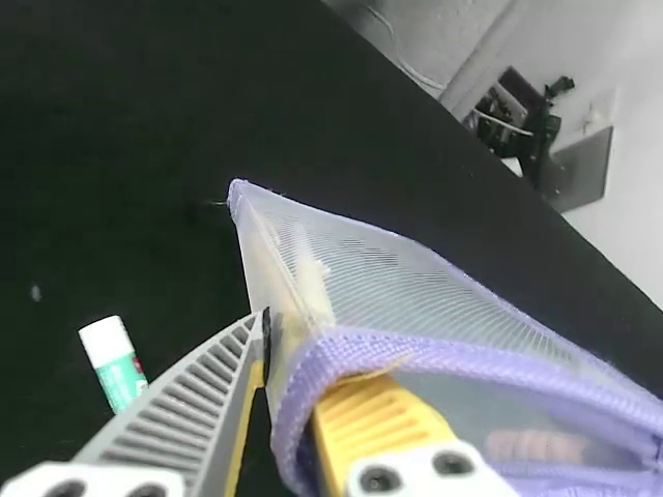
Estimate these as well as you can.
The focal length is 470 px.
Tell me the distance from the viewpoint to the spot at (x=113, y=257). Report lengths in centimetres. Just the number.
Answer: 27.8
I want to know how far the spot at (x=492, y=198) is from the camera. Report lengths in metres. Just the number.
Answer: 0.443
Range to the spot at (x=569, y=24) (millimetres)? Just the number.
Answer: 1957
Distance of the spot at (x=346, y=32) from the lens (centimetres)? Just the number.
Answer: 42.1
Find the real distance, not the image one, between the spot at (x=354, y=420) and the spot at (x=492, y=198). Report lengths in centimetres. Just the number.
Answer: 39.1
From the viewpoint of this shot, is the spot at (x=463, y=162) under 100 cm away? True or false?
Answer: True
